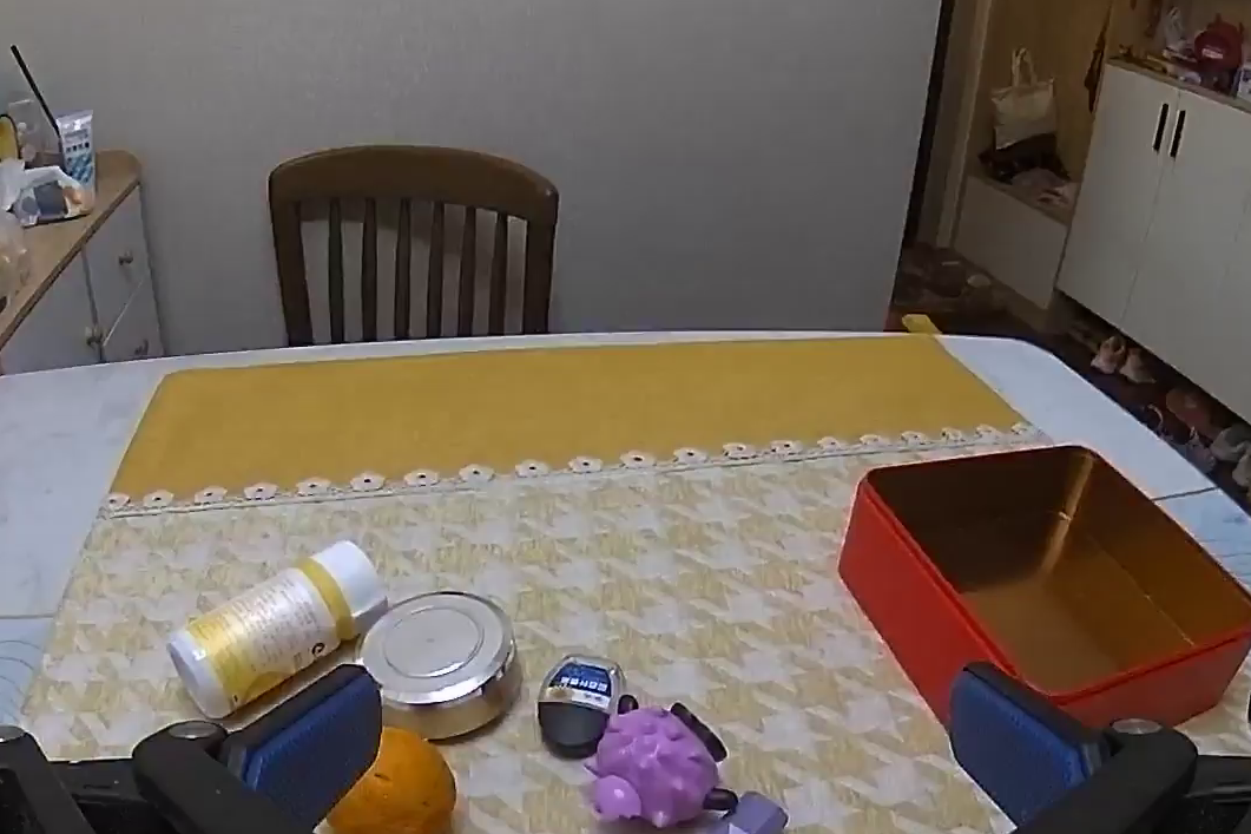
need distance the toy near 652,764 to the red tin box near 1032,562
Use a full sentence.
distance from the toy near 652,764 to the red tin box near 1032,562 is roughly 31.0cm

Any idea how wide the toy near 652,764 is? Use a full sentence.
The width of the toy near 652,764 is 4.9cm.

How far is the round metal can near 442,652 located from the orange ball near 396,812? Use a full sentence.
A straight line from the round metal can near 442,652 to the orange ball near 396,812 would be 9.6cm long.

